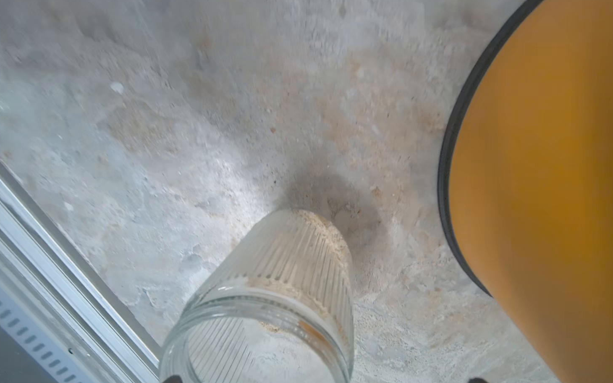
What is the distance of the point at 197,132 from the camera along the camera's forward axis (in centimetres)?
22.9

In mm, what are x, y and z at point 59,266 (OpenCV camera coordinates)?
(-233, 68, 279)

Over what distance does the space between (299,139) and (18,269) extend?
0.301 m

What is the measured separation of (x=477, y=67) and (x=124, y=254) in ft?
1.033

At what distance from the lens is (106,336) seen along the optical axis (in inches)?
11.43

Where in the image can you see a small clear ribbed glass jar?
(265, 333)

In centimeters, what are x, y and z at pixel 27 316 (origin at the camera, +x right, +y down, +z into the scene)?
(-28.4, 12.0, 29.7)

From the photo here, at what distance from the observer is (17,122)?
9.88 inches

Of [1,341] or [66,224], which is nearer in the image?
[66,224]

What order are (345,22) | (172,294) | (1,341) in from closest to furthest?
(345,22) → (172,294) → (1,341)

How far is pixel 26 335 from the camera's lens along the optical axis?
30.4 cm

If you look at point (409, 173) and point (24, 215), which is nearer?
point (409, 173)

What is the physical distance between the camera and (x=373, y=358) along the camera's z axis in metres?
0.250

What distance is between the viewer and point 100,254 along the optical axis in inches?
10.62

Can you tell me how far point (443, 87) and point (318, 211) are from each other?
0.120m

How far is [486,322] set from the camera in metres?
0.223

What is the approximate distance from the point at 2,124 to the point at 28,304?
0.539 ft

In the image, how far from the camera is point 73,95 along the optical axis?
23.8 centimetres
